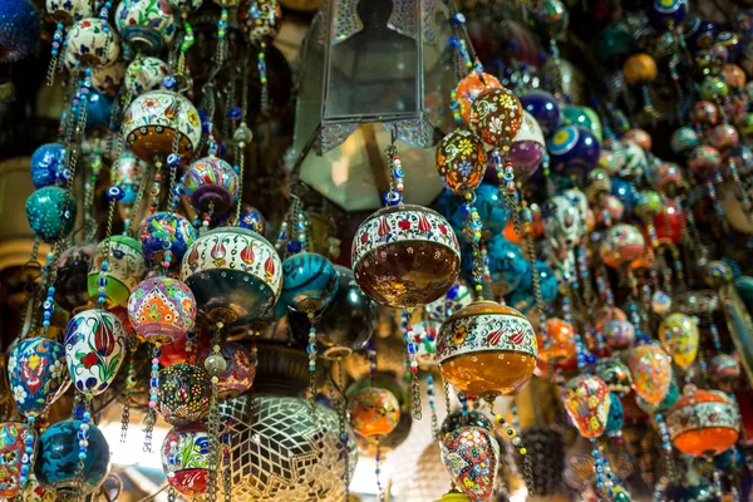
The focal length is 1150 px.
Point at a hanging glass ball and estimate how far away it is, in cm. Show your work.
Pixel: (405, 256)
Edges: (352, 256), (459, 256)
Size in the image = 459 − 352 = 107 px
Physical size ≈ 12.9 cm
Depth = focal length × physical size ÷ size in the image = 1150 × 12.9 ÷ 107 = 138.6 cm
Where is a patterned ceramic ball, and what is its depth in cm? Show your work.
Pixel: (68, 457)
Edges: (34, 463), (108, 456)
Size in the image = √((108 − 34)² + (463 − 456)²) = 74 px
Physical size ≈ 9.1 cm
Depth = focal length × physical size ÷ size in the image = 1150 × 9.1 ÷ 74 = 141.4 cm
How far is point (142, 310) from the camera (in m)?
1.36
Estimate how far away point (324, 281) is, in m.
1.53
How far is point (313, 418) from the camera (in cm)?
157.7
